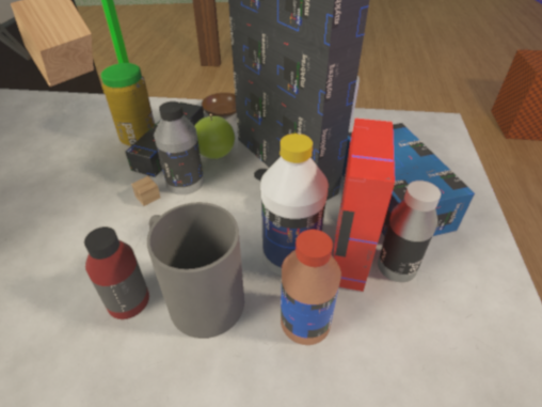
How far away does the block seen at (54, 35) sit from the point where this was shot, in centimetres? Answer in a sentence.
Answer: The camera sees the block seen at (54, 35) at a depth of 29.3 cm.
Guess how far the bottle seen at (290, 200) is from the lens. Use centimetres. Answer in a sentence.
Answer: The distance from the camera to the bottle seen at (290, 200) comes out to 37.1 cm.
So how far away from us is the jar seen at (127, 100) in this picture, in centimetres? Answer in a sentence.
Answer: Seen from the camera, the jar seen at (127, 100) lies at a depth of 57.4 cm.
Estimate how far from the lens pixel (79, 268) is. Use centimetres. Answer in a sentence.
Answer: Along the camera's viewing axis, pixel (79, 268) is 45.9 cm out.
